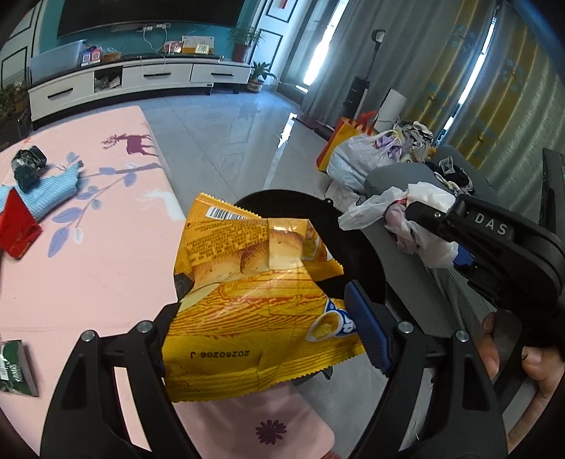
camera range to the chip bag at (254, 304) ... 81 millimetres
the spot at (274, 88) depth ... 2352 millimetres
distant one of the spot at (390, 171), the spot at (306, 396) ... the spot at (390, 171)
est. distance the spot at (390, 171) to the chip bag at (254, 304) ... 748 millimetres
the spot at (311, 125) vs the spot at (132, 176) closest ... the spot at (132, 176)
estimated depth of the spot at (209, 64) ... 1439 millimetres
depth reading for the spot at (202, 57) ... 1358 millimetres
